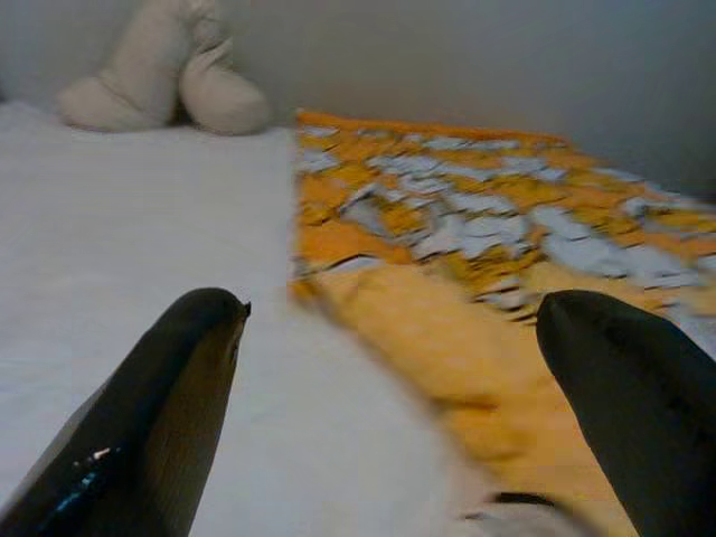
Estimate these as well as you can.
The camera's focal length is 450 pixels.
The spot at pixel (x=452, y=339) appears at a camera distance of 35.7 cm.
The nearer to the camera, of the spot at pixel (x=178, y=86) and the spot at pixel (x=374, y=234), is the spot at pixel (x=374, y=234).
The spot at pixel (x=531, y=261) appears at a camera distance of 56.2 cm.
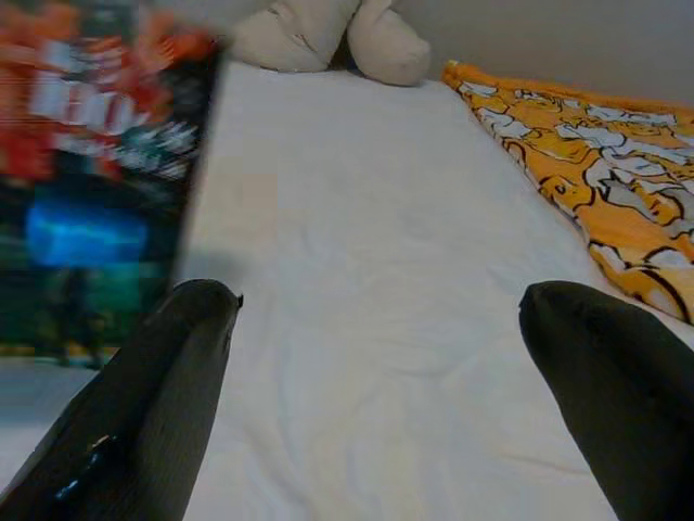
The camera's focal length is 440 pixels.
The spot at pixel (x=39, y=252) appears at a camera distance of 23.1 cm.
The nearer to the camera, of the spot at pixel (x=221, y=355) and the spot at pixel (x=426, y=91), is the spot at pixel (x=221, y=355).
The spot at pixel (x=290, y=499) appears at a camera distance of 22.8 cm.
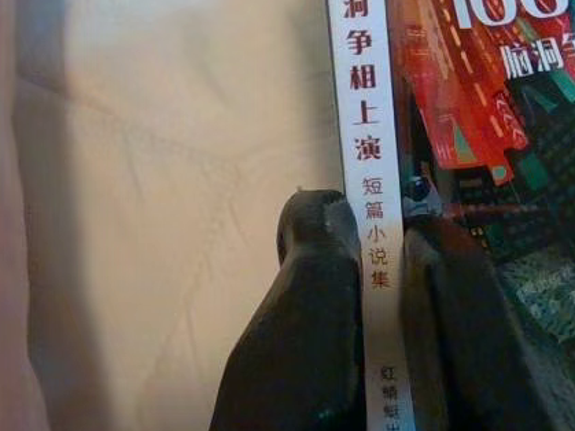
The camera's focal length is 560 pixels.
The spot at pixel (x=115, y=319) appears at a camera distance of 15.8 cm.
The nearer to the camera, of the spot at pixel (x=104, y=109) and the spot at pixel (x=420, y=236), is the spot at pixel (x=420, y=236).
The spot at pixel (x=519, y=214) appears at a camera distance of 13.1 cm.
